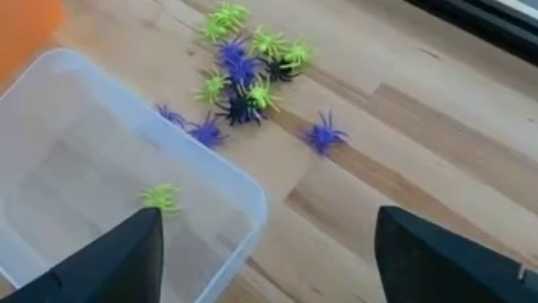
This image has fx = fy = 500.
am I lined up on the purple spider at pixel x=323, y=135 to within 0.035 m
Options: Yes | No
No
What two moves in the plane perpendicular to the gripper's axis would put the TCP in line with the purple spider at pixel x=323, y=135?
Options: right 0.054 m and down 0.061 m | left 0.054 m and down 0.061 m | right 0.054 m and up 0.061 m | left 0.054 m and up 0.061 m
right 0.054 m and down 0.061 m
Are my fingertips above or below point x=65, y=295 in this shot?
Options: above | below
above
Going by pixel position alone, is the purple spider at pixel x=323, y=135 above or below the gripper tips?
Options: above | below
above
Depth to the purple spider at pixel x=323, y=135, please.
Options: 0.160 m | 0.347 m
0.347 m
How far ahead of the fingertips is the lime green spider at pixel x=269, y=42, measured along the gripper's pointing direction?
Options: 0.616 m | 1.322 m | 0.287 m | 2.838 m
0.287 m
